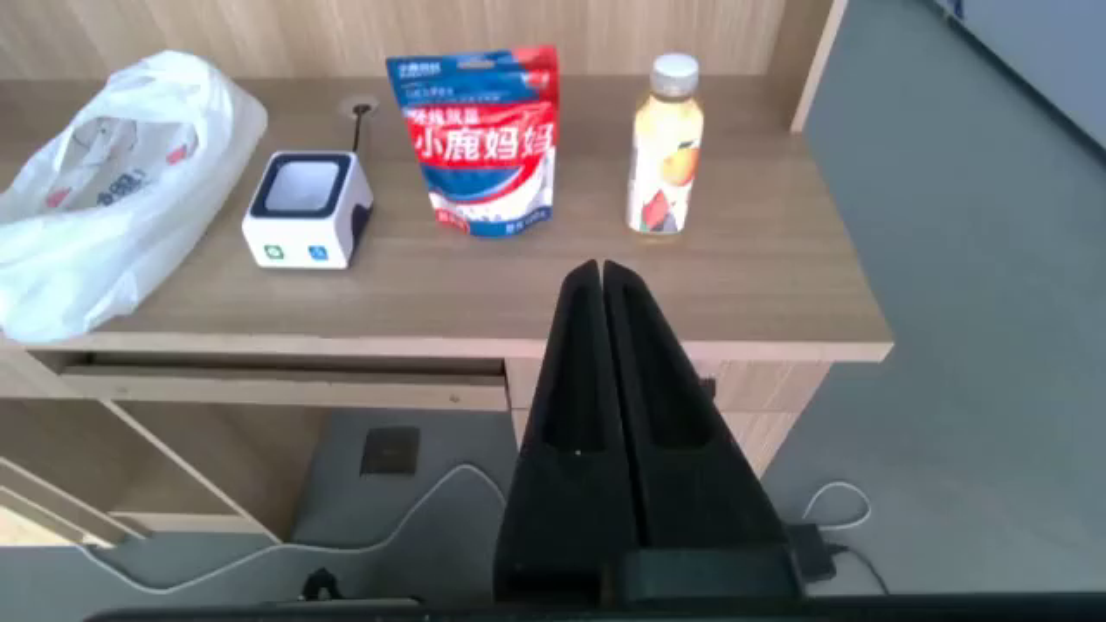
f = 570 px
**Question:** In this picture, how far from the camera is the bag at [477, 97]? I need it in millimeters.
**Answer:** 504 millimeters

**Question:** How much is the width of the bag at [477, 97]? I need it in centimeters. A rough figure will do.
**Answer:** 14 centimeters

